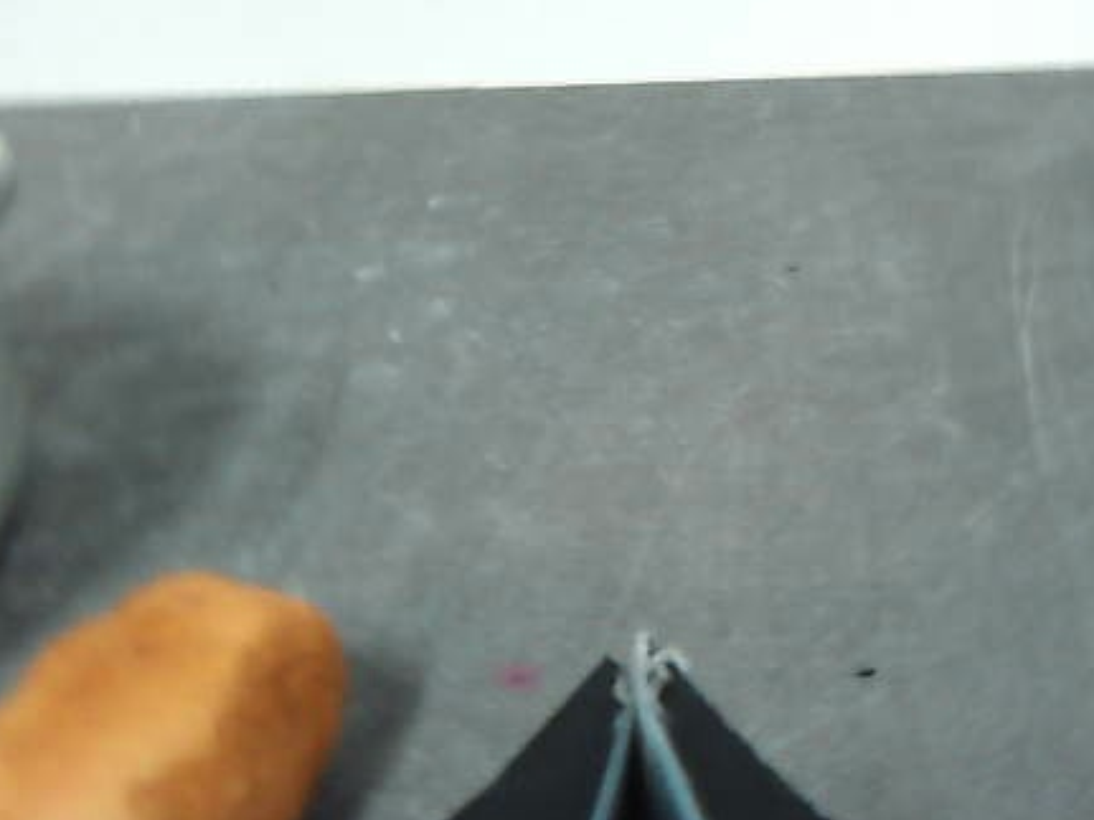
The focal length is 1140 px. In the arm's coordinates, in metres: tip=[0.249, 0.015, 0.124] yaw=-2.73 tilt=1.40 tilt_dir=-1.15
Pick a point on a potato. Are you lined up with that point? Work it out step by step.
Potato: at (151, 762)
Spot straight below the gripper: below the image
Gap right in the image ≈ -0.095 m
Gap up in the image ≈ 0.055 m
Image right, in the arm's axes = (cos(yaw), sin(yaw)) = (cos(-2.73), sin(-2.73)) = (-0.916, -0.400)
Image up, in the arm's axes = (-sin(yaw), cos(yaw)) = (0.400, -0.916)
Move = gap right × image right + gap up × image up = -0.095 × (-0.916, -0.400) + 0.055 × (0.400, -0.916) = (0.109, -0.012) m
Goal = tip + move = (0.249, 0.015) + (0.109, -0.012) = (0.358, 0.003) m
Distance to move = √(0.109² + (-0.012)²) = 0.110 m
Lined up (within 0.02 m)? 0.110 ≥ 0.02, so no
